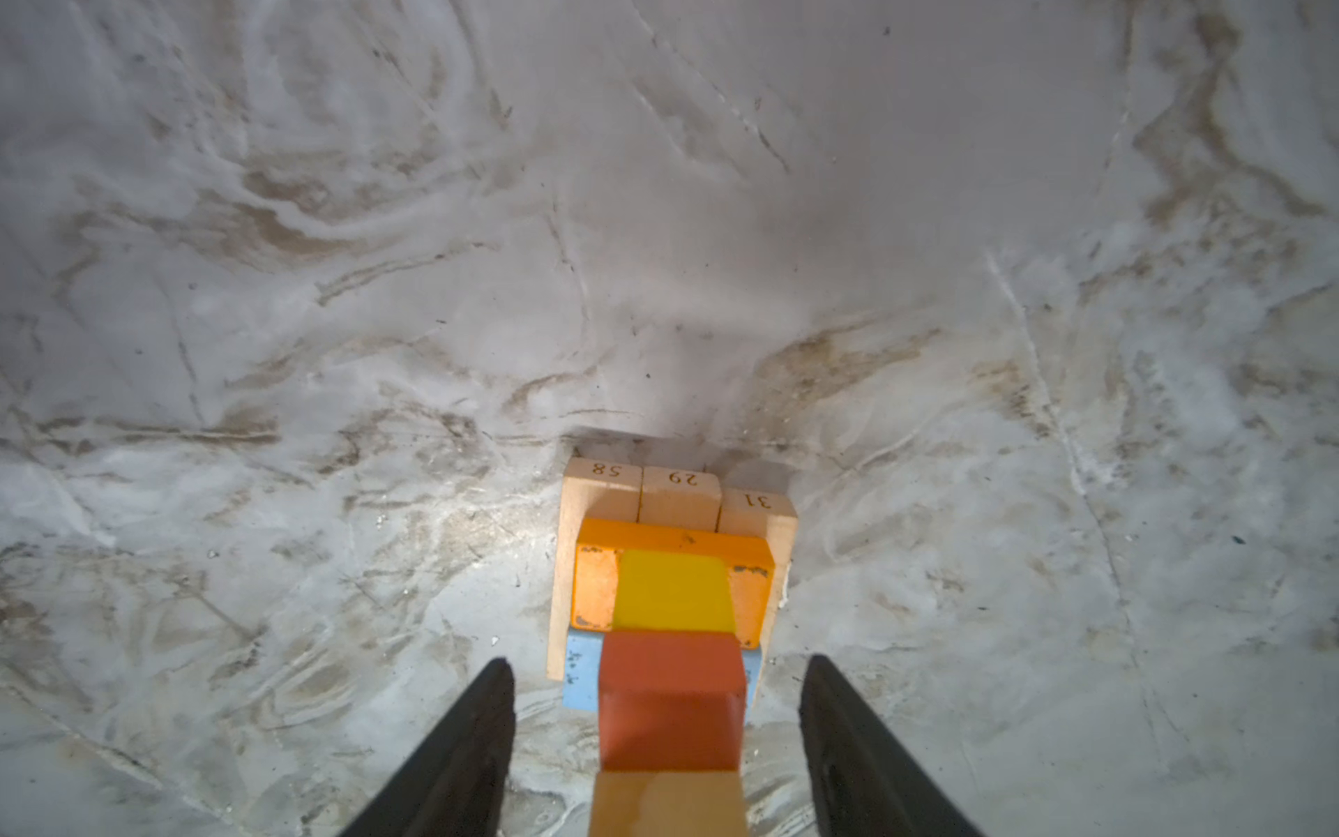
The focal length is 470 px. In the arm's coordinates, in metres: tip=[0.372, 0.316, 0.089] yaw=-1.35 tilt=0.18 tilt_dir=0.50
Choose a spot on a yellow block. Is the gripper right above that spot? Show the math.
Yellow block: at (644, 803)
Spot straight below the gripper: (654, 686)
Offset right in the picture: about -0.001 m
Offset up in the picture: about -0.018 m
Picture right, in the arm's axes = (cos(yaw), sin(yaw)) = (cos(-1.35), sin(-1.35)) = (0.219, -0.976)
Picture up, in the arm's axes = (-sin(yaw), cos(yaw)) = (0.976, 0.219)
Move = offset right * picture right + offset up * picture up = -0.001 * (0.219, -0.976) + (-0.018) * (0.976, 0.219) = (-0.018, -0.003) m
Goal = tip + move = (0.372, 0.316) + (-0.018, -0.003) = (0.354, 0.313) m
Distance to move = sqrt((-0.018)^2 + (-0.003)^2) = 0.018 m
Lined up (within 0.02 m)? 0.018 < 0.02, so yes
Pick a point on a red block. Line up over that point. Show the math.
Red block: at (671, 675)
Spot straight below the gripper: (654, 686)
Offset right in the picture: about 0.003 m
Offset up in the picture: about 0.001 m
Picture right, in the arm's axes = (cos(yaw), sin(yaw)) = (cos(-1.35), sin(-1.35)) = (0.219, -0.976)
Picture up, in the arm's axes = (-sin(yaw), cos(yaw)) = (0.976, 0.219)
Move = offset right * picture right + offset up * picture up = 0.003 * (0.219, -0.976) + 0.001 * (0.976, 0.219) = (0.002, -0.003) m
Goal = tip + move = (0.372, 0.316) + (0.002, -0.003) = (0.374, 0.313) m
Distance to move = sqrt(0.002^2 + (-0.003)^2) = 0.004 m
Lined up before the move (within 0.02 m)? 0.004 < 0.02, so yes
